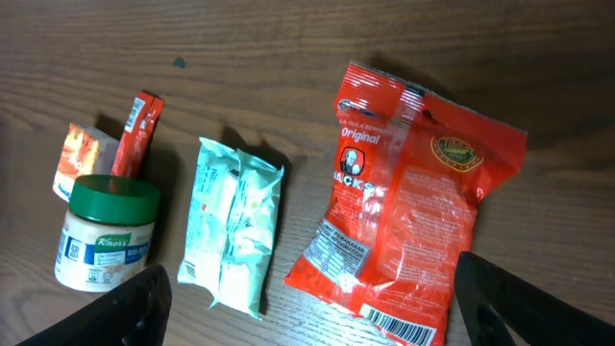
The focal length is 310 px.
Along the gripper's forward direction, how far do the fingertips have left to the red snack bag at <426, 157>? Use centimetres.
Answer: 8.7 cm.
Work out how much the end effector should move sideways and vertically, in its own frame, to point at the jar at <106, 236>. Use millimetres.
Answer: 154 mm left and 74 mm down.
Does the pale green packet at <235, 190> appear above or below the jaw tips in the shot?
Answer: Above.
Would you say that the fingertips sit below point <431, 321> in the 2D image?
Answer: No.
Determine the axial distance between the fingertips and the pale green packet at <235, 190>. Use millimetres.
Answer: 130 mm.
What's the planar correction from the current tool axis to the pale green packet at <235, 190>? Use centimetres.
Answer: 5.1 cm left and 3.7 cm down.
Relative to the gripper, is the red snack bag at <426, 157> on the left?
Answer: No.
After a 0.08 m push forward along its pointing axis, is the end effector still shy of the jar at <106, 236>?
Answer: Yes.
